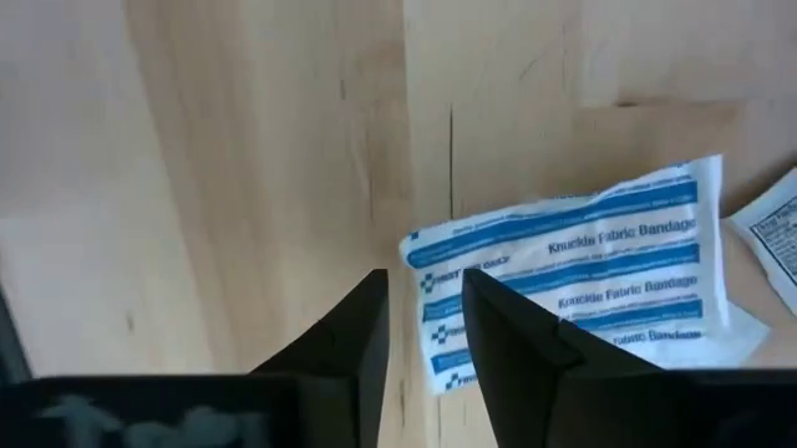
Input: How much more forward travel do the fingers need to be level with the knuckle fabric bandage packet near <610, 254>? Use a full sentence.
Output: The approach-axis offset between the TCP and the knuckle fabric bandage packet near <610, 254> is 0.6 cm.
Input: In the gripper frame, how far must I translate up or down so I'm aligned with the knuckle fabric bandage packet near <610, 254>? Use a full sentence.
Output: In the gripper's own frame, the knuckle fabric bandage packet near <610, 254>'s up/down displacement from the approach line is 0.8 cm up.
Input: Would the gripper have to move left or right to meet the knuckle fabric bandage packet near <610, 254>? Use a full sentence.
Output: With the gripper as reference, the knuckle fabric bandage packet near <610, 254> sits to the right.
